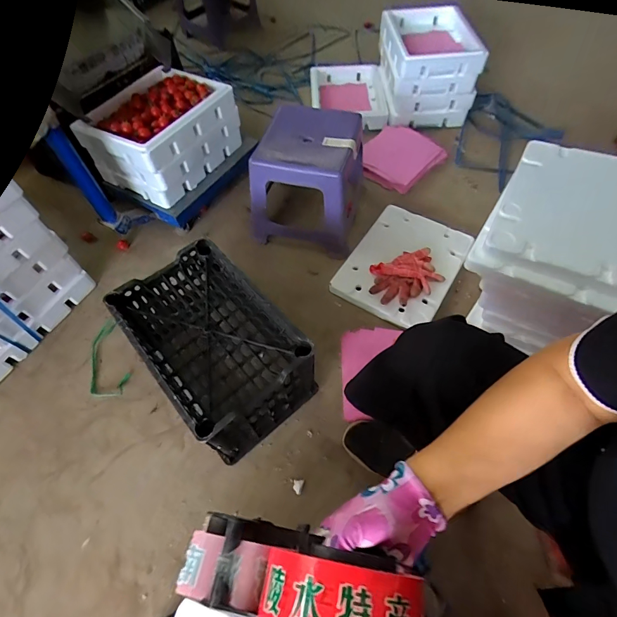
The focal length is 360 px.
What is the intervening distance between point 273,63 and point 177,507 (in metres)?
2.11

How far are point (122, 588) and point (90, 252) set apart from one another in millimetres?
887

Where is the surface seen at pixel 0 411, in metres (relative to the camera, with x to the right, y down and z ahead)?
(-0.697, 0.233, 0.819)

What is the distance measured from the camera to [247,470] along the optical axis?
28.32 inches

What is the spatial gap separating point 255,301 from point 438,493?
491 mm

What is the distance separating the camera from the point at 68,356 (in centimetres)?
87.9

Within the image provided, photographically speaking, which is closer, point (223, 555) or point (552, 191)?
point (223, 555)

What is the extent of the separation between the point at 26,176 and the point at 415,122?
145.6cm

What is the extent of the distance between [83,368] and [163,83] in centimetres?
84.0

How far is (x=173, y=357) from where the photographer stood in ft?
2.19

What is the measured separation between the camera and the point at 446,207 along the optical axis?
1.17 m

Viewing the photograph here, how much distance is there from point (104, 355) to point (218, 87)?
0.81 meters

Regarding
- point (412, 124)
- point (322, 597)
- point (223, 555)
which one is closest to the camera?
point (322, 597)

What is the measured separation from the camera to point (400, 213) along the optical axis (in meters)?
1.08

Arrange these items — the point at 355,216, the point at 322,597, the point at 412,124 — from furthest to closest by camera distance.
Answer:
the point at 412,124 > the point at 355,216 > the point at 322,597

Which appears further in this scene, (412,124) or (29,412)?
(412,124)

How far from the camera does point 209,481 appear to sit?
2.333ft

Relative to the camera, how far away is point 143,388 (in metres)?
0.83

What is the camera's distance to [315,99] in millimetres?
1478

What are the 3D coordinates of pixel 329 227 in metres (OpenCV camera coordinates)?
(0.057, -0.224, 0.994)

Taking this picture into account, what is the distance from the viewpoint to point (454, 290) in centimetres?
90.7

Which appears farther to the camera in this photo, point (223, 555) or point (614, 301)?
point (614, 301)

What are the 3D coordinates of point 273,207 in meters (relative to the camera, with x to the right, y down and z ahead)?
(-0.111, -0.320, 1.144)
